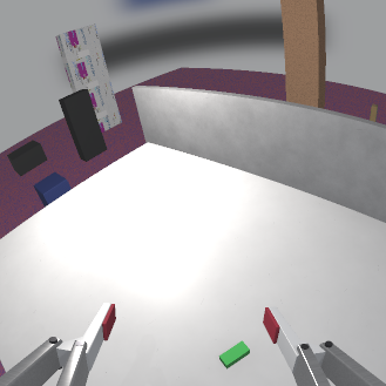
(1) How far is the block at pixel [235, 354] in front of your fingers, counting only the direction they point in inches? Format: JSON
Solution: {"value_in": 6.3}
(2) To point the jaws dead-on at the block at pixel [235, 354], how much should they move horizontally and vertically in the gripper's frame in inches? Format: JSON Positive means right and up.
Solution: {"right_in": 2.8, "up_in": -6.6}
